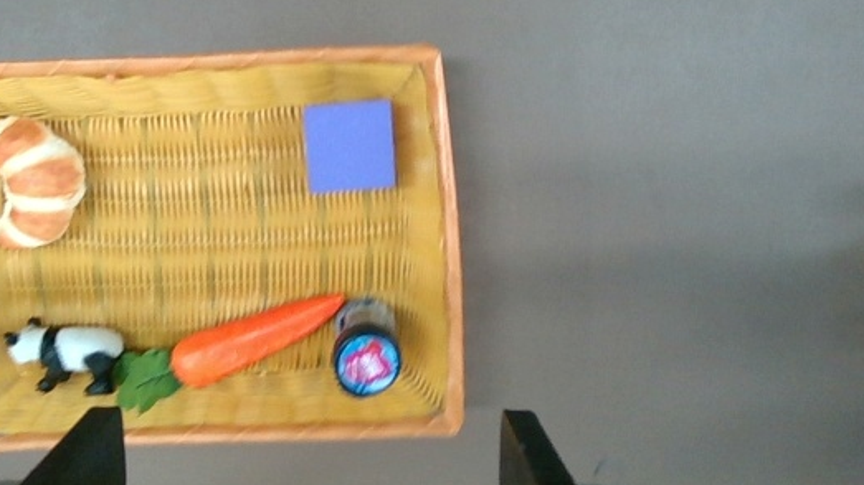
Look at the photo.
| EE-frame delta to the basket seen at (199, 231) (m; positive means right and up and forward) | [-0.113, 0.012, 0.350] |
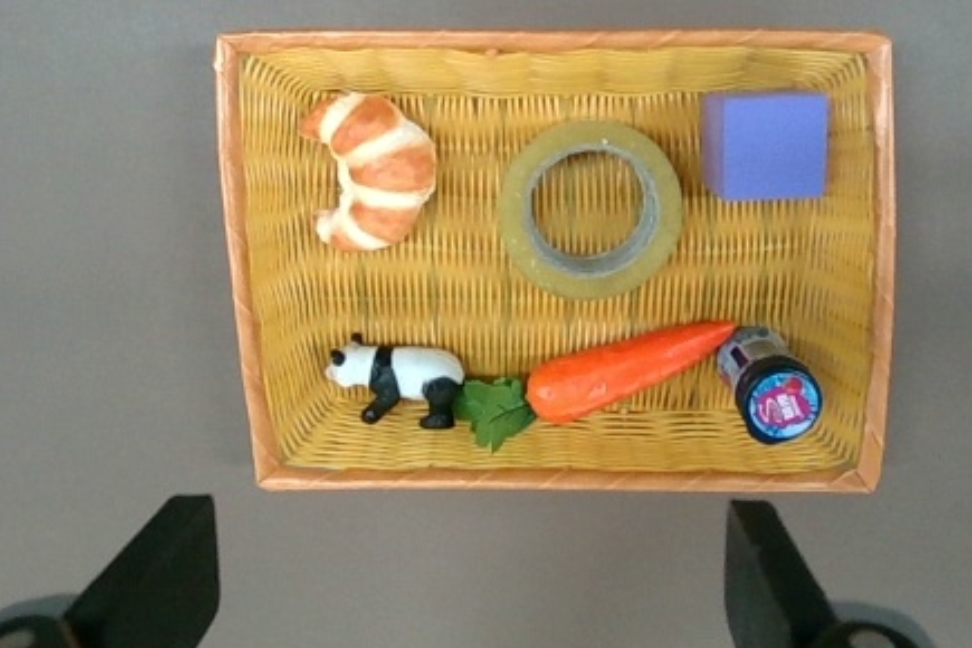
| EE-frame delta to the tape seen at (615, 271) (m; positive means right and up and forward) | [0.065, 0.001, 0.367] |
